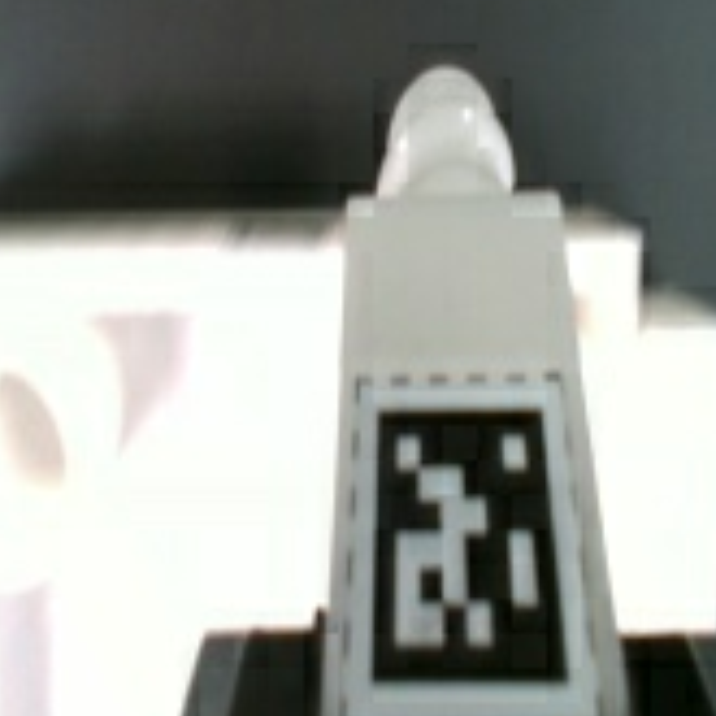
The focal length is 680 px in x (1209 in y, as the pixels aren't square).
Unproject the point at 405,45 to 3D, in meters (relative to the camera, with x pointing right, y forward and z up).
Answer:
(0.012, 0.173, 0.045)

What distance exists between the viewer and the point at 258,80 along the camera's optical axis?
0.173 metres

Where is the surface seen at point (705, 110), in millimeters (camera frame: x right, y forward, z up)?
(94, 178, 38)

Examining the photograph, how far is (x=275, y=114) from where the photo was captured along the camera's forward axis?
174mm

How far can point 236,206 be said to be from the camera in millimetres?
177

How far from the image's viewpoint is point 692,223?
0.181m

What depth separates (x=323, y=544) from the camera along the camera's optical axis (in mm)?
188

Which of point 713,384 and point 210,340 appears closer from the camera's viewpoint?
point 713,384

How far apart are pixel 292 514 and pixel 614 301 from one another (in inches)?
3.54

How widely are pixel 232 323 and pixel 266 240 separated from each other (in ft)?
0.086

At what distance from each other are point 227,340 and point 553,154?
3.53 inches

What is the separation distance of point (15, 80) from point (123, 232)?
1.26 inches

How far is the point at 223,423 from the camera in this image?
0.183 meters

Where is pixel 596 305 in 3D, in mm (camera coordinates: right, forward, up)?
(51, 142, 6)

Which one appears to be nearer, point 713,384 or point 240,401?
point 713,384

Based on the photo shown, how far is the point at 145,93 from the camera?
0.172 m

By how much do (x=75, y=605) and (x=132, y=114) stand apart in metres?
0.074

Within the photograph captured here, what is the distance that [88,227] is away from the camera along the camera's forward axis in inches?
6.91

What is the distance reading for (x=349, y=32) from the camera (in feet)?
0.565

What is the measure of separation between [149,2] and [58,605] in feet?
0.298
